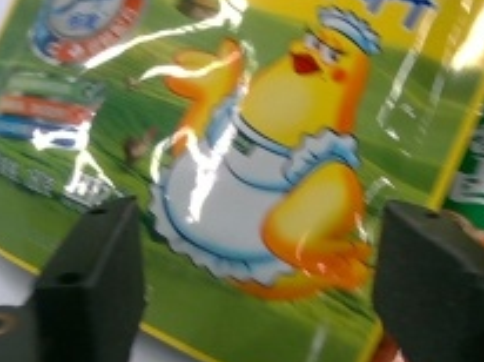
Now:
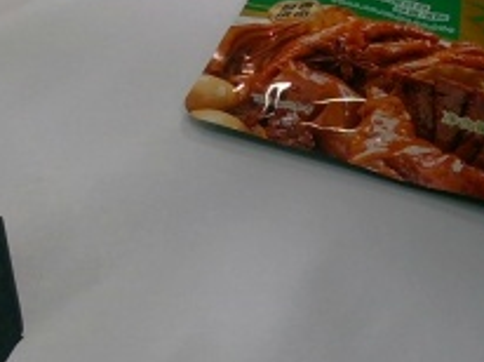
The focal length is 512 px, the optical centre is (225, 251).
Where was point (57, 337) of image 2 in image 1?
out of view
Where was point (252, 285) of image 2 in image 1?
out of view
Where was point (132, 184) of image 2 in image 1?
out of view
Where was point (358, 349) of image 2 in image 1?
out of view
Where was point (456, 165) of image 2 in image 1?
out of view
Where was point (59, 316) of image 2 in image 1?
out of view
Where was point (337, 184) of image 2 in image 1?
out of view
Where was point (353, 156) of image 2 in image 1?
out of view
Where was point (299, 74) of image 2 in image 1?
out of view
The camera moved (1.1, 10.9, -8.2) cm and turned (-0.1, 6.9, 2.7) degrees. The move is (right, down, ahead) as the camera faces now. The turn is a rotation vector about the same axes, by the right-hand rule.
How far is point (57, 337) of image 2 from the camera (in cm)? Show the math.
In image 1: out of view, so can't triangulate
Depth by eye ≈ 14.9 cm
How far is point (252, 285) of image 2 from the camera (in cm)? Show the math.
In image 1: out of view, so can't triangulate
Depth by eye ≈ 16.5 cm
